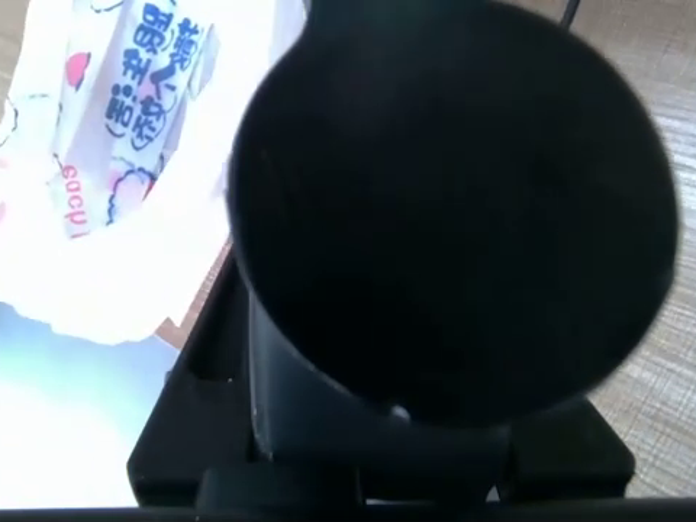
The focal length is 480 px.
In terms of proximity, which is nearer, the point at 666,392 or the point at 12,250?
the point at 666,392

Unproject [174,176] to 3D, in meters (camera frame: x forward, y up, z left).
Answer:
(0.235, 0.044, 0.089)

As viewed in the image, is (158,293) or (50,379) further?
(50,379)

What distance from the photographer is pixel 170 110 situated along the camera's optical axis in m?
0.339

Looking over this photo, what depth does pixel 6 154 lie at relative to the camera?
328 millimetres

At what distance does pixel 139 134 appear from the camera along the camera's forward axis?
34.8cm

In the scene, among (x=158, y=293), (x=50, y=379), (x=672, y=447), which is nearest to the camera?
(x=672, y=447)

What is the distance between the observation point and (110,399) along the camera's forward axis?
1254mm

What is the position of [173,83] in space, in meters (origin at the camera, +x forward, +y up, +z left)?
(0.339, 0.132, 0.129)

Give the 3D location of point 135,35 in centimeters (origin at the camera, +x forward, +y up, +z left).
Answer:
(34.3, 17.1, 16.0)

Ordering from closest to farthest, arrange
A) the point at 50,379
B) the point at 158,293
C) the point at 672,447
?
1. the point at 672,447
2. the point at 158,293
3. the point at 50,379

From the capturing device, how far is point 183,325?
1.054 ft

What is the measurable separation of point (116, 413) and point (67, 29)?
116.8cm

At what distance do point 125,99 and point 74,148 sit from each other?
0.057m

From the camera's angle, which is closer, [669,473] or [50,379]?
[669,473]

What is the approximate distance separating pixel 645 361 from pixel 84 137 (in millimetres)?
392

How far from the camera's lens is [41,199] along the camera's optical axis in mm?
338

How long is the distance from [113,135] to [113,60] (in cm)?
5.6

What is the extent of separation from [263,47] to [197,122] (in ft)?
0.161

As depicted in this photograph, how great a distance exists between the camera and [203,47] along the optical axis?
32.7 cm

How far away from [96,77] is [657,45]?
0.356 metres

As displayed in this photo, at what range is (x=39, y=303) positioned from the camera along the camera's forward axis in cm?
29.1

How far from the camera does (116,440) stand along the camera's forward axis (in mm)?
1251
